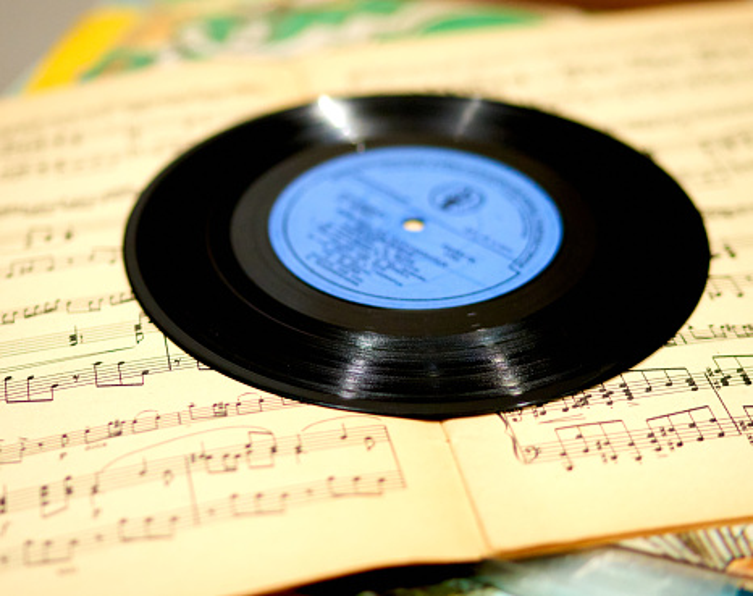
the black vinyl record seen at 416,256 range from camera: 14.2 inches.
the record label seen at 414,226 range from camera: 14.7 inches.
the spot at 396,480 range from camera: 11.8 inches.
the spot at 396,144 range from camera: 15.7 inches.
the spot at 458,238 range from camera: 14.5 inches.
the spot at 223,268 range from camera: 13.5 inches.
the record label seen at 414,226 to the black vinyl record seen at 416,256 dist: 0.6 inches.
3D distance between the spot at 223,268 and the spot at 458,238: 2.9 inches.
